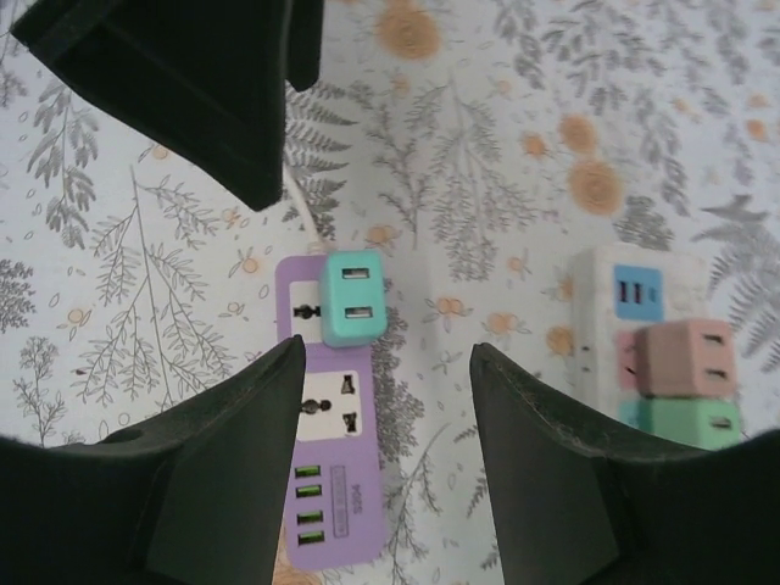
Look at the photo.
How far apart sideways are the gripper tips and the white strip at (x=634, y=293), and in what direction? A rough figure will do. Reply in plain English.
Maybe 15 centimetres right.
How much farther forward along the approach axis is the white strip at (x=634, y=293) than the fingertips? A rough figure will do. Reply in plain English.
Still 11 centimetres.
